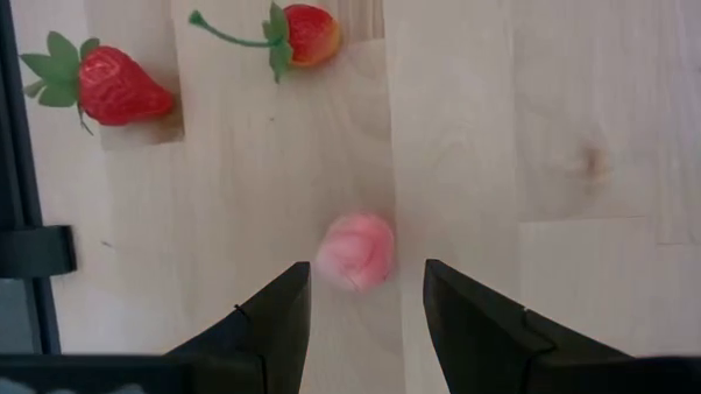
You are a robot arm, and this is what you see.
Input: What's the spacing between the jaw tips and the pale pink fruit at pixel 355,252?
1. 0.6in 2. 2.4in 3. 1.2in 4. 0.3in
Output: 3
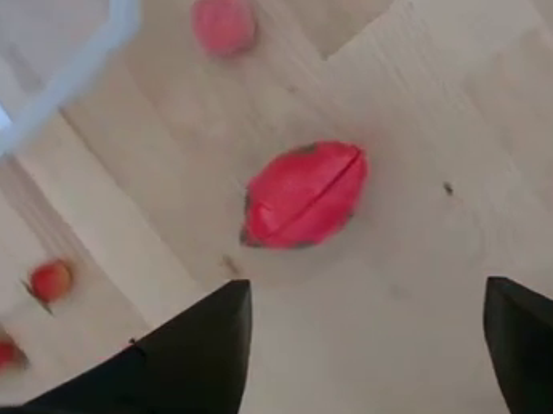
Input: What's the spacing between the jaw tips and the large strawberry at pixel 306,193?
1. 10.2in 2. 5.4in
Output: 2
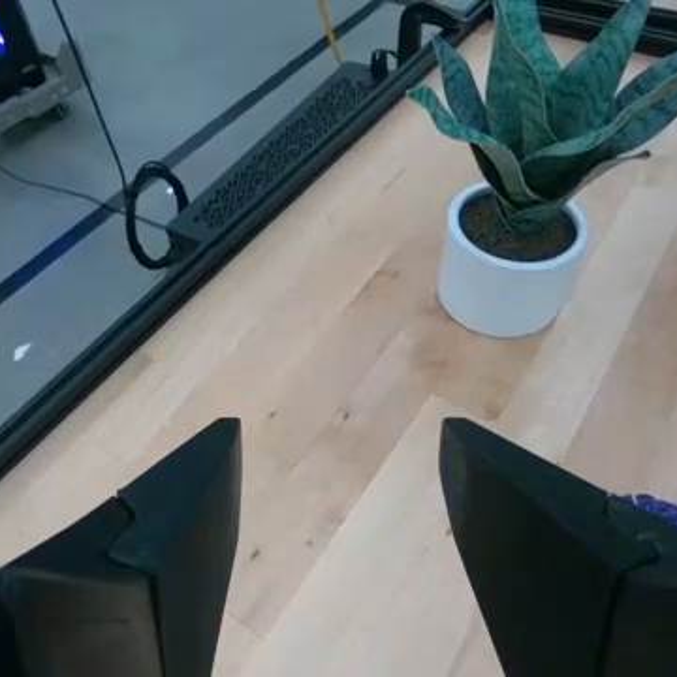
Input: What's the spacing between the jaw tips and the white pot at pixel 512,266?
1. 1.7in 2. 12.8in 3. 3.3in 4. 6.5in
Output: 2
